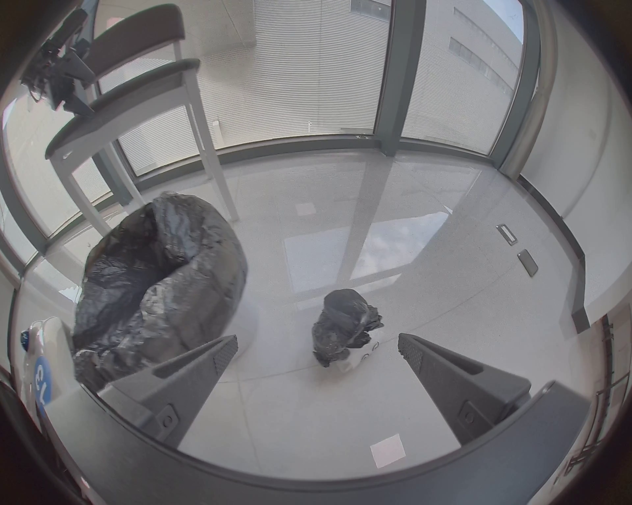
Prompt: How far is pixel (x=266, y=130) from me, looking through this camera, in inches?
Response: 28.5

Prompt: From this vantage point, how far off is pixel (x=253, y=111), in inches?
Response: 25.1

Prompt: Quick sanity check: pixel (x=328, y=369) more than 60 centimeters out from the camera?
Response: No.

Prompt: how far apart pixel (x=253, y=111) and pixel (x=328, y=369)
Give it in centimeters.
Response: 101.3

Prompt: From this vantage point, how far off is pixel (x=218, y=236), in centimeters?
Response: 16.9

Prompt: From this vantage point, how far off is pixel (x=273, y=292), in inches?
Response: 14.6

